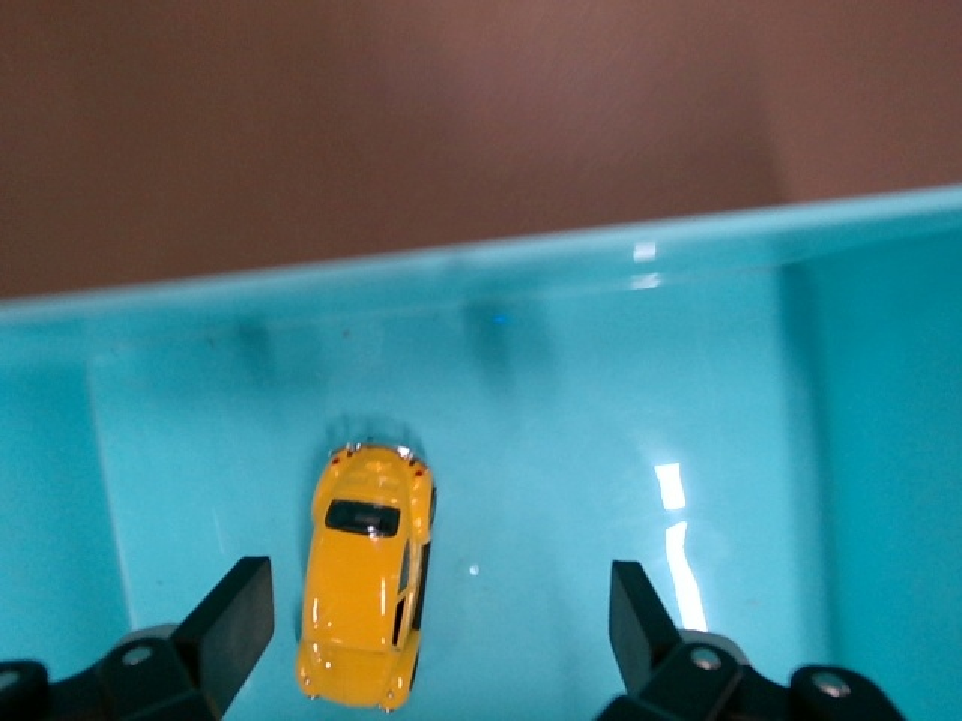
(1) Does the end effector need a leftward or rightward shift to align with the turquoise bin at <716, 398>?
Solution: In this image, the turquoise bin at <716, 398> sits on the gripper's right.
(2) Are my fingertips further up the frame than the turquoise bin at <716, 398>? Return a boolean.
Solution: False.
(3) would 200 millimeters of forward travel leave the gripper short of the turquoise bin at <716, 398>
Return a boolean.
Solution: False
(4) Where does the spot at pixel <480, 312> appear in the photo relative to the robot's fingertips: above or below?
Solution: In the photo, the spot at pixel <480, 312> is above the robot's fingertips.
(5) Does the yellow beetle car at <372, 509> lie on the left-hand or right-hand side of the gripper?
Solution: Relative to the gripper, the yellow beetle car at <372, 509> is on the left.
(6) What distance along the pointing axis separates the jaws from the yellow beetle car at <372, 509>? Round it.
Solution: Measured along the approach axis, the fingertips are short of the yellow beetle car at <372, 509> by 5 centimeters.
